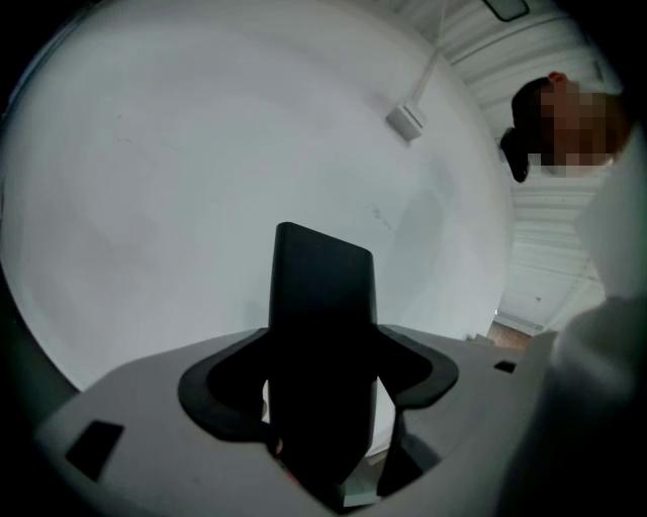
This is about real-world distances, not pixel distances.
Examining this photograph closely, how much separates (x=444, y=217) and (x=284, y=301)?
497mm

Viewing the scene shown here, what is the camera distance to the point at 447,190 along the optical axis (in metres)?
0.38

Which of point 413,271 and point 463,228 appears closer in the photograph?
point 413,271

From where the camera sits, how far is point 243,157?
19.5 centimetres

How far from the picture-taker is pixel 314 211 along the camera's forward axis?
246 millimetres

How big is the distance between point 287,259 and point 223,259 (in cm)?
16.5

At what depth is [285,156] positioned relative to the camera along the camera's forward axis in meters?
0.22

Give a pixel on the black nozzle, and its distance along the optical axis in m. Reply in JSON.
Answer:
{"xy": [320, 334], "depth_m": 0.096}

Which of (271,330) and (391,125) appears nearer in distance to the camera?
(271,330)

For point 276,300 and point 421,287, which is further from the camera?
point 421,287

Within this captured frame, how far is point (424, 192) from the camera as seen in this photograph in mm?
335

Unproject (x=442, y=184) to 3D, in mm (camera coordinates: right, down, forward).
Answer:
(350, -214, 363)

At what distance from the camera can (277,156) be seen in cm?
21.3

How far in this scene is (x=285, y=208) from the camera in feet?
0.75

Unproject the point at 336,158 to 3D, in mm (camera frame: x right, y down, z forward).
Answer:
(21, -177, 246)

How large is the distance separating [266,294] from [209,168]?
0.22 metres

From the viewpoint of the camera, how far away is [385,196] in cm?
29.2

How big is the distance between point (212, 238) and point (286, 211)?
120 mm
